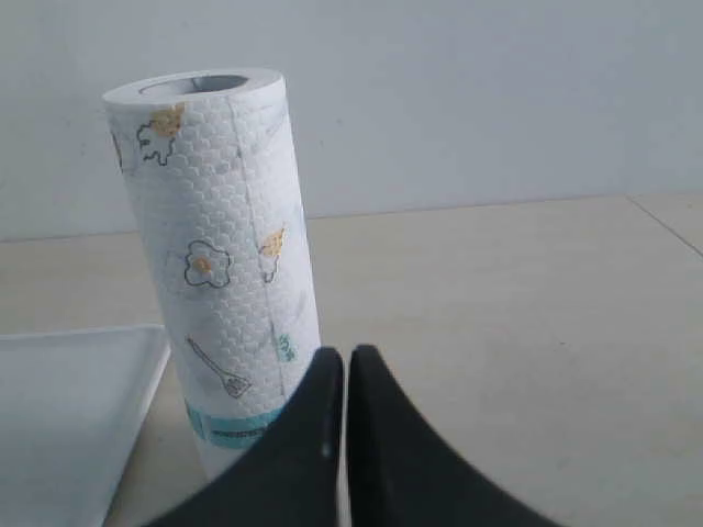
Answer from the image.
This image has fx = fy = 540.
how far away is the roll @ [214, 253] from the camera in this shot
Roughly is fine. 24 cm.
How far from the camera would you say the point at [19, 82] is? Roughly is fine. 62 cm.
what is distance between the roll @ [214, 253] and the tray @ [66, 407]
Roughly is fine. 26 cm.
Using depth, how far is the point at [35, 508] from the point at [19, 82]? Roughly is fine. 49 cm.
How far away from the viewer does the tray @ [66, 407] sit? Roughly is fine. 42 cm.
